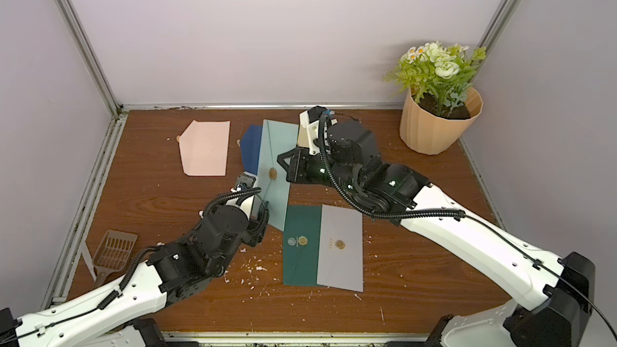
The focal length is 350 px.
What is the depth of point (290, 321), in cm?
80.4
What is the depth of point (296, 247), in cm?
91.2
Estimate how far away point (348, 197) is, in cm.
54.0
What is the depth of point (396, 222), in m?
0.525
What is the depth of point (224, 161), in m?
1.084
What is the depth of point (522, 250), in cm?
43.9
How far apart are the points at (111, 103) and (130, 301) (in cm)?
89.1
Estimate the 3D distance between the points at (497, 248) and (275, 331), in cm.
52.4
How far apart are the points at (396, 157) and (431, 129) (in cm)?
15.0
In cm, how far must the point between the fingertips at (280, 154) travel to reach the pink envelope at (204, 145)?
45.7
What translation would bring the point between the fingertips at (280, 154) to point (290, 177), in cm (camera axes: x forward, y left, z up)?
-9.3, -1.5, -3.8
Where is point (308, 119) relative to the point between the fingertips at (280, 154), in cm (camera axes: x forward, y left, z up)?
-6.0, -5.1, 6.9
